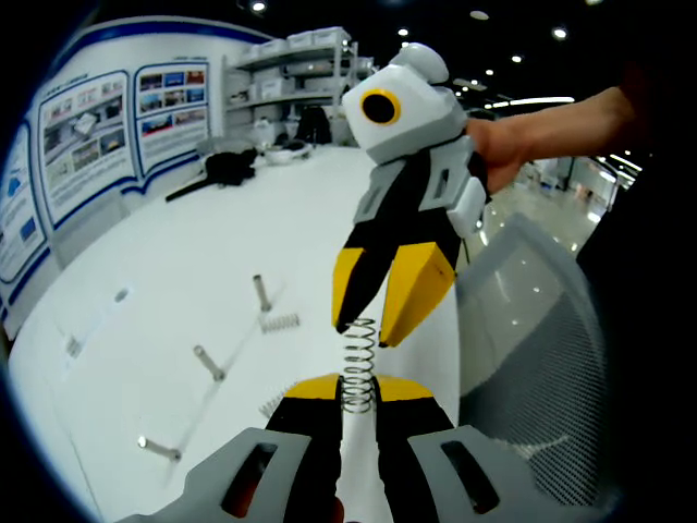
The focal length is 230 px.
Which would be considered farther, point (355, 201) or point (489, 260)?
point (355, 201)

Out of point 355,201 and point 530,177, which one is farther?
point 530,177

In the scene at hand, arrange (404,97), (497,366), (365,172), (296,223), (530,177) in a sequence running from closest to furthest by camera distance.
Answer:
1. (404,97)
2. (497,366)
3. (296,223)
4. (365,172)
5. (530,177)

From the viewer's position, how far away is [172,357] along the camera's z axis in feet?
0.720

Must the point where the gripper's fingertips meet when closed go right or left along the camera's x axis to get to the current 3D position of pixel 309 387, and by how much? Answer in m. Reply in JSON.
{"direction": "left", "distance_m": 0.022}

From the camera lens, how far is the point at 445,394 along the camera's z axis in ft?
0.698

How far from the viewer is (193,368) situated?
0.215 metres

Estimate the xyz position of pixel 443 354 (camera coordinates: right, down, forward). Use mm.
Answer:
(113, 109, 256)

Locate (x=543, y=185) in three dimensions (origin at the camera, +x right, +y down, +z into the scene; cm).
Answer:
(461.0, -194.5, 388.1)

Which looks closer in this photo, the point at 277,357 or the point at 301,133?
the point at 277,357

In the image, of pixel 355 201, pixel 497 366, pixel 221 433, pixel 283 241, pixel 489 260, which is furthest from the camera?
pixel 355 201

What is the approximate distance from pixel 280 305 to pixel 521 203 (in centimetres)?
445.3

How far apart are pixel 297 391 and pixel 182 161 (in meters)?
2.619

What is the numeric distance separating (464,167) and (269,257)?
36.7cm

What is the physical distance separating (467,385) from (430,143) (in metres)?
0.285

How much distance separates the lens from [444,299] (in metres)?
0.335

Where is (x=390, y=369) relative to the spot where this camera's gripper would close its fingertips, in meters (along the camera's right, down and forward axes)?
(0.039, 0.059, 0.126)

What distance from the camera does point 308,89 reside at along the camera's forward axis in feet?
10.462

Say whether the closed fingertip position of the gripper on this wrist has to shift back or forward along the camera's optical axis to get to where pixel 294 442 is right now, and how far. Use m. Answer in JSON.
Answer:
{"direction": "back", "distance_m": 0.066}

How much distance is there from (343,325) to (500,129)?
0.661ft

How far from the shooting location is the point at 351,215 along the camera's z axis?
561mm

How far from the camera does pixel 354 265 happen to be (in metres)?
0.124

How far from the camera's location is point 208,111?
175.5 cm

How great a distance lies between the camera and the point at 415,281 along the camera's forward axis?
96 mm

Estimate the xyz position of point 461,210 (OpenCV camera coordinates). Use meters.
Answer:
(0.054, -0.027, 0.103)

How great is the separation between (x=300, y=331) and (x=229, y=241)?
0.294 m

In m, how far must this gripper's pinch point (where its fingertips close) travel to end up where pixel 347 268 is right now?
0.059
